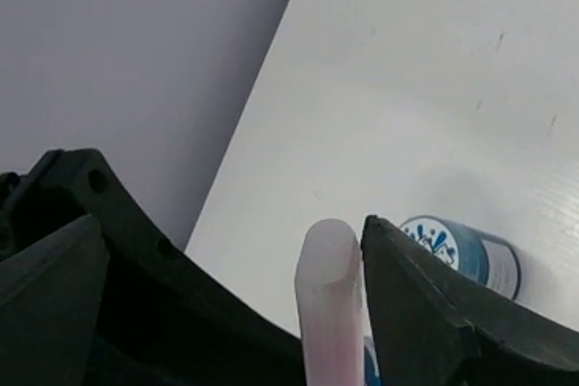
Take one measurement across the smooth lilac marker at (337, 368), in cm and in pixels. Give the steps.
True size: about 1.5 cm
Edge pixels: (306, 370), (363, 368)
Size in the image = sqrt((363 - 306)^2 + (370 - 368)^2) = 57 px
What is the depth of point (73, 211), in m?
0.183
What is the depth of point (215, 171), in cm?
80.7
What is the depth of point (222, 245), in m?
0.706
